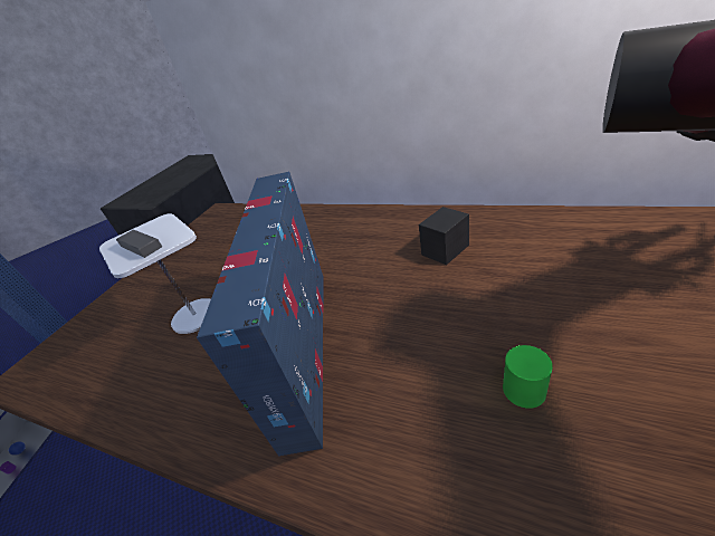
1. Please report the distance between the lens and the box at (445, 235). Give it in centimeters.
57.6 centimetres.
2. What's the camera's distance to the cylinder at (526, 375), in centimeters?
36.9 centimetres.
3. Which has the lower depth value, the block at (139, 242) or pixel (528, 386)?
Pixel (528, 386).
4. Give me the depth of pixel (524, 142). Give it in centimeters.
71.5 centimetres.
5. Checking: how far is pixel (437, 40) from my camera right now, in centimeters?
65.8 centimetres.
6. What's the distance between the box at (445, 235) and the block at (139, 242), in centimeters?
45.1 centimetres.
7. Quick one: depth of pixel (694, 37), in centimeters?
27.6 centimetres.
